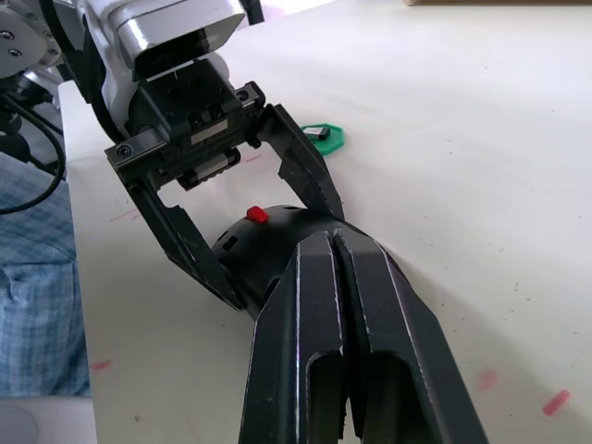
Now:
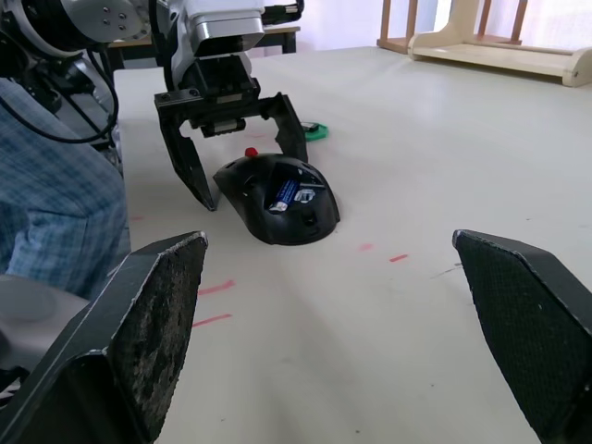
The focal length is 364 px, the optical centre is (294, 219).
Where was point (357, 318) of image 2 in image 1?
out of view
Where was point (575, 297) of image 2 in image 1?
on the gripper
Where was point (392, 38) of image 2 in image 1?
out of view
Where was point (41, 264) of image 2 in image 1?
[31, 326]
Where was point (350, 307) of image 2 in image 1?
out of view
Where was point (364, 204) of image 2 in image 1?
[447, 271]
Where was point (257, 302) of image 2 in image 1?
out of view
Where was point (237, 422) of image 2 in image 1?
out of view
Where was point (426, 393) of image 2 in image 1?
out of view
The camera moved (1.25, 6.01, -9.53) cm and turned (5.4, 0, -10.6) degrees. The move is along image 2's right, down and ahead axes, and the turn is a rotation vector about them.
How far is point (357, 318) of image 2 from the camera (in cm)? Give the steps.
Match in image 1: out of view, so can't triangulate
Depth by eye ~ 16.4 cm
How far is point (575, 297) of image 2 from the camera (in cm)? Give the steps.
Match in image 1: it moves with the camera, so can't triangulate
Depth by eye ~ 6.3 cm
